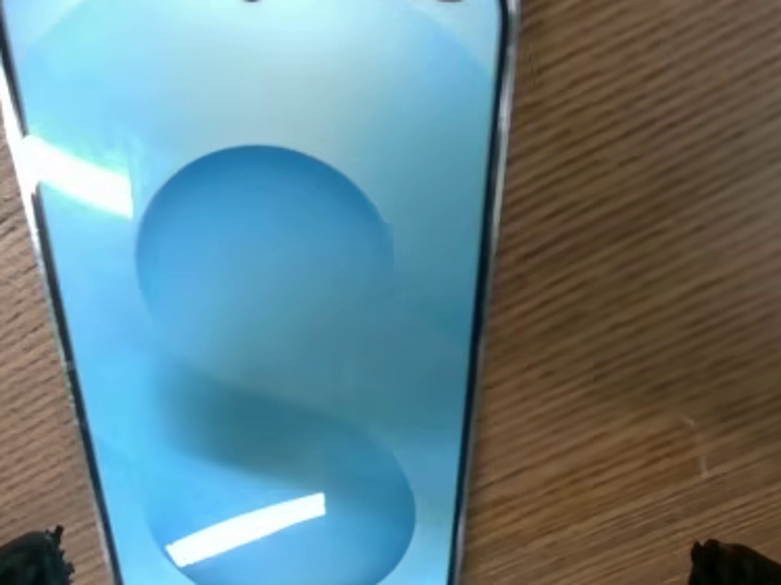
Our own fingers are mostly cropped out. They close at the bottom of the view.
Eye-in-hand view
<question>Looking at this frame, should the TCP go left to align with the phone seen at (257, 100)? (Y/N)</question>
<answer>Y</answer>
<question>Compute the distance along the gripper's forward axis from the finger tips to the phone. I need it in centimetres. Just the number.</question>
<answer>3</answer>
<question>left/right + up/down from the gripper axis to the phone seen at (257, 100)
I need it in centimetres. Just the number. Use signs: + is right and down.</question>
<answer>[-2, -6]</answer>
